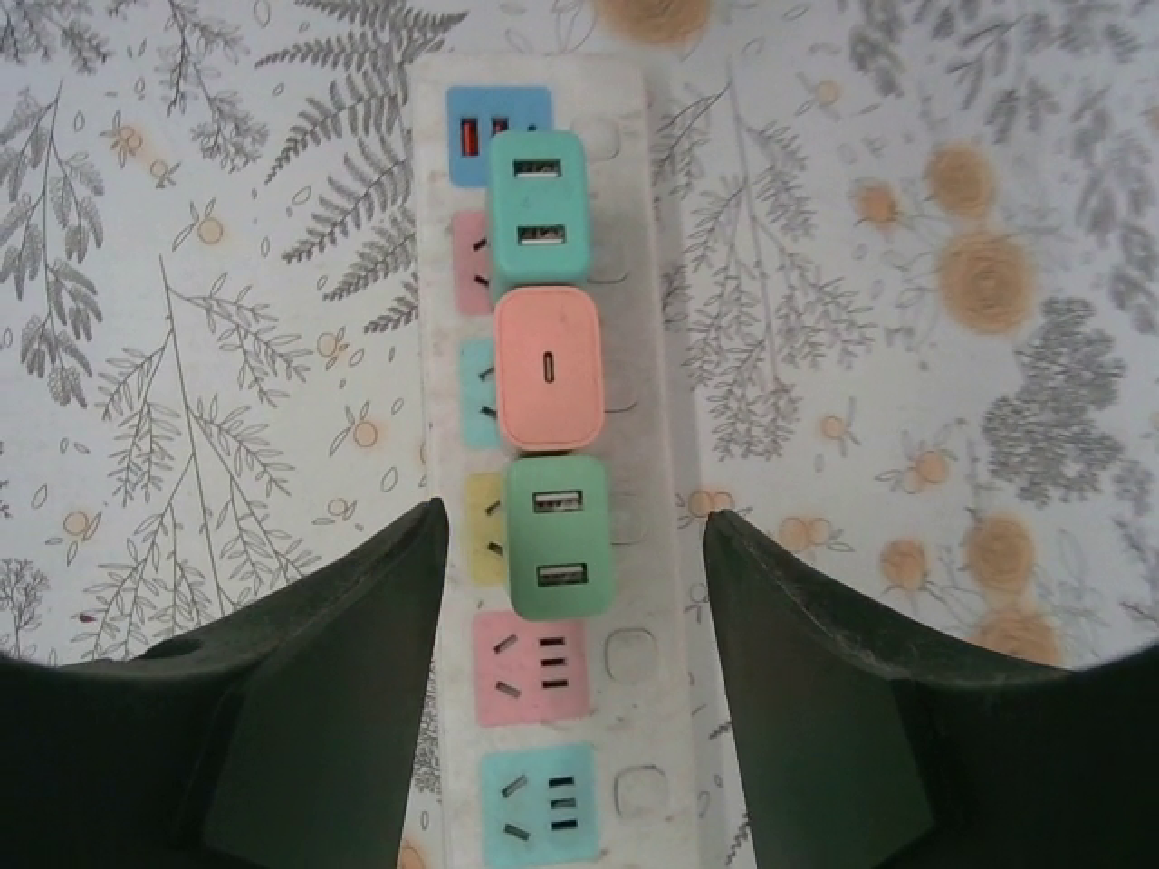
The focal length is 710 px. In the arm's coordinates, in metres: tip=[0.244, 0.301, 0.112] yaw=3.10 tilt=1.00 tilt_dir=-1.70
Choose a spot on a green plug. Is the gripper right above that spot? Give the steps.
Green plug: pixel (558, 538)
Going straight down, the gripper lands at: (562, 522)
Gap right in the image ≈ -0.001 m
Gap up in the image ≈ -0.004 m
Image right, in the arm's axes = (cos(yaw), sin(yaw)) = (cos(3.10), sin(3.10)) = (-0.999, 0.042)
Image up, in the arm's axes = (-sin(yaw), cos(yaw)) = (-0.042, -0.999)
Move = gap right × image right + gap up × image up = -0.001 × (-0.999, 0.042) + (-0.004) × (-0.042, -0.999) = (0.001, 0.004) m
Target = tip + move = (0.244, 0.301) + (0.001, 0.004) = (0.245, 0.305) m
Length of the move = √(0.001² + 0.004²) = 0.004 m
Lined up (within 0.02 m)? 0.004 < 0.02, so yes
